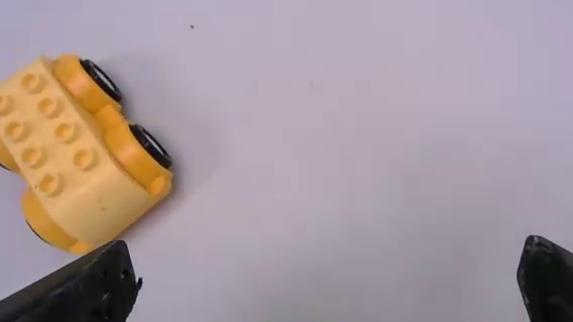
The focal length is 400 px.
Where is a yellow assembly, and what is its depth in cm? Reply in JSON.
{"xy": [95, 171], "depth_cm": 16.6}
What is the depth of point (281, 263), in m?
0.19
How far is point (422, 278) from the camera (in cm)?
18.5
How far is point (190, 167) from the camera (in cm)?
20.5
